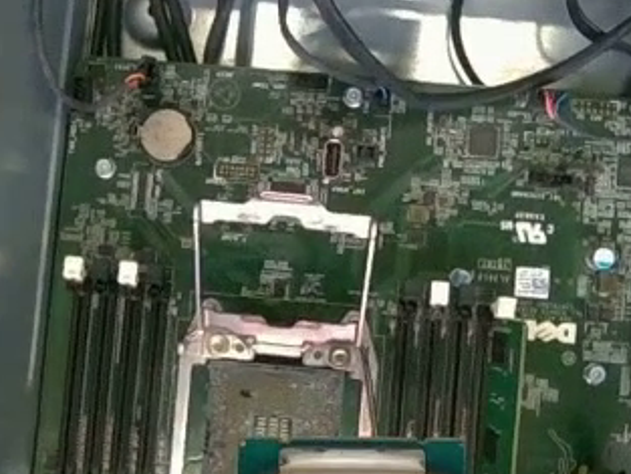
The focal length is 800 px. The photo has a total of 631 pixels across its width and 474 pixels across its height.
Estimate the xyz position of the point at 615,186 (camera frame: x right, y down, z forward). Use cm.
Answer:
(11.6, -2.0, 30.9)

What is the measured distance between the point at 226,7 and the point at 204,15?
0.010m

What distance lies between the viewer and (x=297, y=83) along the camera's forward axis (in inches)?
12.30

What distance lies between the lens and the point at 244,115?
0.313m

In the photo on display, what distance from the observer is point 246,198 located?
311mm

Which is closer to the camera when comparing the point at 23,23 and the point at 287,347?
the point at 23,23

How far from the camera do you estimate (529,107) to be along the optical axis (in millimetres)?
312

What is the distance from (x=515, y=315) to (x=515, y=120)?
76 mm

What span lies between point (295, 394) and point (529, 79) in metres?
0.148

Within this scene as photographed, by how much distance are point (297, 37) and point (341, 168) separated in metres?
0.061

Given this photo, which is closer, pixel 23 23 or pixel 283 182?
pixel 23 23

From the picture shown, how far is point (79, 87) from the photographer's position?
12.01 inches

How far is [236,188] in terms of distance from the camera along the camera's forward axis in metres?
0.311

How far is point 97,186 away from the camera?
0.312 metres

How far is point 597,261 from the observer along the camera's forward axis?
0.992 feet

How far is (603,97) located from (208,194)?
0.158m

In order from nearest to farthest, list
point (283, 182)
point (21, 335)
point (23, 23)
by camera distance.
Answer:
point (23, 23), point (21, 335), point (283, 182)

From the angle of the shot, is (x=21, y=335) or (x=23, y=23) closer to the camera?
(x=23, y=23)

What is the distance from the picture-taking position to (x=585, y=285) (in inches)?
12.10

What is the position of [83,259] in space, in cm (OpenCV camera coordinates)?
(-9.0, 0.9, 30.9)

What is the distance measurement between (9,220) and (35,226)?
0.024 meters

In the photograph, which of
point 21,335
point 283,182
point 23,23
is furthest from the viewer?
point 283,182

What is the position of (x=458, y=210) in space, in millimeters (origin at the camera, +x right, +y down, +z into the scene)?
(55, -10, 310)
